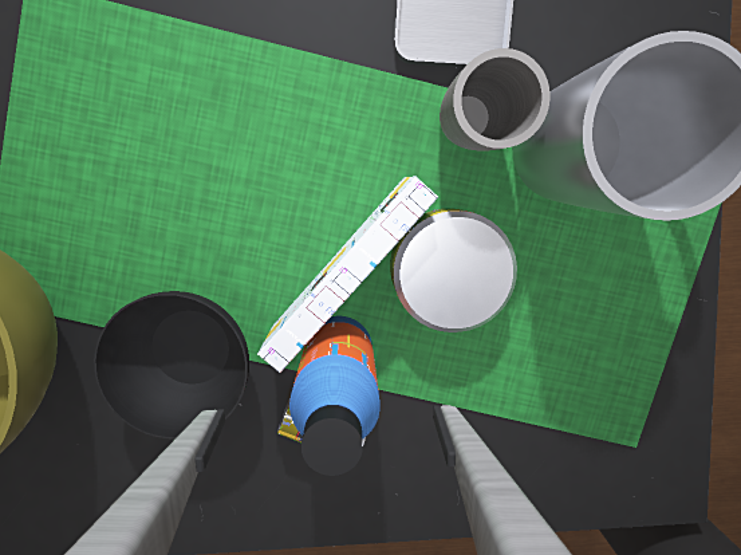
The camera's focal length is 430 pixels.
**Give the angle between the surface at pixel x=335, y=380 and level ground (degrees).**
approx. 62°

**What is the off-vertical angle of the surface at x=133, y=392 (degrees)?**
approx. 30°

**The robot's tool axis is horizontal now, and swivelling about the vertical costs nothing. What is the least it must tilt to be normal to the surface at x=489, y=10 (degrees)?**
approx. 90°

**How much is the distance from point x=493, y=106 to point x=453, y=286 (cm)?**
approx. 13 cm

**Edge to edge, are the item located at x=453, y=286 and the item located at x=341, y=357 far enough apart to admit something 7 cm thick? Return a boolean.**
false

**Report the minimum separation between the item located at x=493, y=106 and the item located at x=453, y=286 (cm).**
approx. 4 cm

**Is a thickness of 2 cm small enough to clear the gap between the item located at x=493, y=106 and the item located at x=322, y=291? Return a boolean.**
true

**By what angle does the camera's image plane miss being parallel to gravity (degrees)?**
approx. 77°

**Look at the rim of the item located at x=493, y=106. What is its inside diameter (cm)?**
approx. 4 cm

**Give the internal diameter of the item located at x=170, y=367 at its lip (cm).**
approx. 10 cm

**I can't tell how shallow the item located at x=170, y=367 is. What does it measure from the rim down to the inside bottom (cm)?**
approx. 4 cm

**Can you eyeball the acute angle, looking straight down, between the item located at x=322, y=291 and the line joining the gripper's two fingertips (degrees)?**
approx. 48°

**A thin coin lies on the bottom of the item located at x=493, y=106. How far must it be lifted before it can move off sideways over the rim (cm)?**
approx. 7 cm

